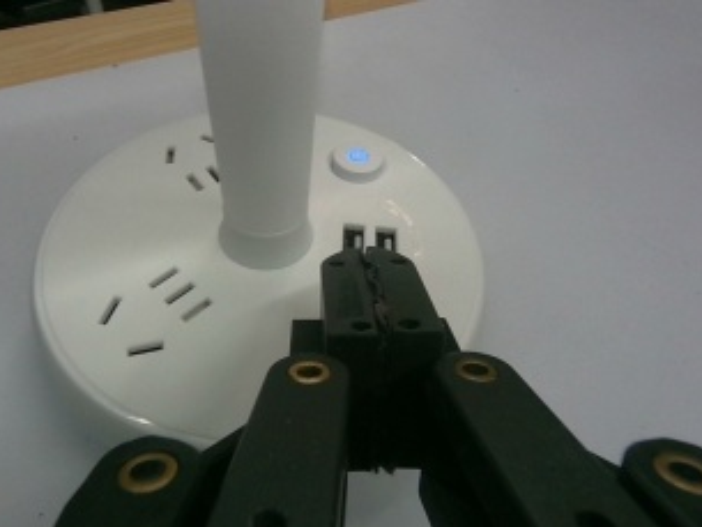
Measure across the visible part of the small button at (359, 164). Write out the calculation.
True span ≈ 1.5 cm
Endpoints: (332, 164), (383, 164)
Span in the image = 383 - 332 = 51 px
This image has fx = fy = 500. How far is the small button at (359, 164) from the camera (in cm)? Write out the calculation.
Distance from the camera = focal length · true span / span in the image = 500 · 1.5 / 51 = 14.7 cm
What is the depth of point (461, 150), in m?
0.207
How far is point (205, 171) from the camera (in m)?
0.147
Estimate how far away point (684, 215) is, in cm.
19.1
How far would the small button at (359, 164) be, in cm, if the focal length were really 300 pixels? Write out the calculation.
Distance from the camera = focal length · true span / span in the image = 300 · 1.5 / 51 = 8.8 cm
